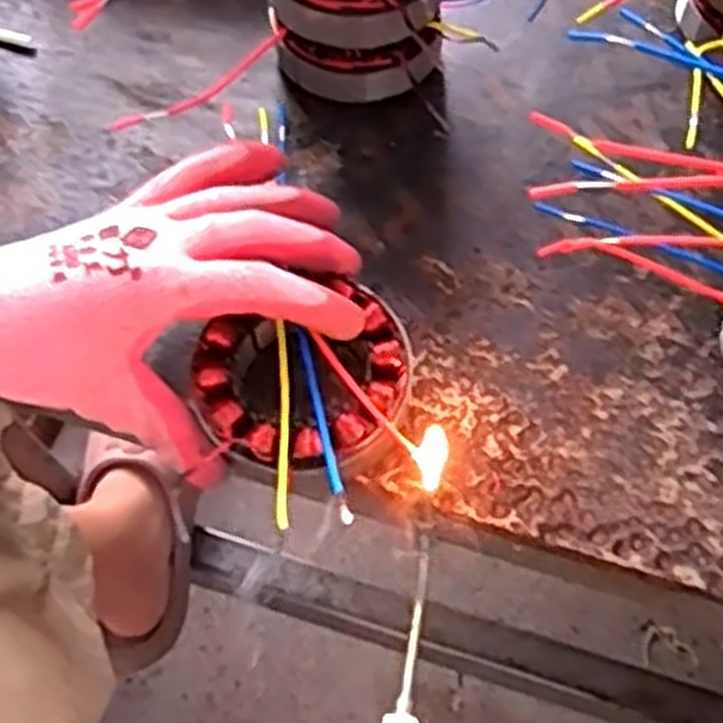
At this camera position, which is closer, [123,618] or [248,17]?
[248,17]

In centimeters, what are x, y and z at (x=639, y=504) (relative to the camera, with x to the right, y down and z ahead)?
(11.4, 5.7, 39.4)

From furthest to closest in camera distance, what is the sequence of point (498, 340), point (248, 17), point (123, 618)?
point (123, 618) → point (248, 17) → point (498, 340)

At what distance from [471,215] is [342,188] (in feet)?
0.211

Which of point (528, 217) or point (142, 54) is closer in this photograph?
point (528, 217)

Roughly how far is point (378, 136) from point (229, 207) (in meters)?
0.127

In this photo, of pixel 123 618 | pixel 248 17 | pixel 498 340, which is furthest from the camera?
pixel 123 618

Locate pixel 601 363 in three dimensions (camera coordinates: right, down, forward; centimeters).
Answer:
(10.7, 0.0, 42.3)

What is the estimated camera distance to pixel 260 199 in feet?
1.280

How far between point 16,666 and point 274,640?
46.0 cm

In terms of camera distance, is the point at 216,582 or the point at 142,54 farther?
the point at 216,582

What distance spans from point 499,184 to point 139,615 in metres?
0.459

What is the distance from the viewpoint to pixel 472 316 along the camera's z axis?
43.6 cm

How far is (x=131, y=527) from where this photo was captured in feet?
2.376

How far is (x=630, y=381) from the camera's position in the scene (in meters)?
0.418

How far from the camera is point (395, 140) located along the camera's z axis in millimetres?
481

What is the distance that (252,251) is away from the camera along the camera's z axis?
14.80 inches

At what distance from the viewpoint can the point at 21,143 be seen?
484mm

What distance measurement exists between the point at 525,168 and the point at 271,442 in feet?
0.643

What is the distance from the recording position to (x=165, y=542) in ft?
2.474

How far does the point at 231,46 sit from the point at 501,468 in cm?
26.3

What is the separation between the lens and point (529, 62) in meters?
0.497

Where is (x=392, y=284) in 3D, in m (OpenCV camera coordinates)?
(0.015, -0.037, 0.444)
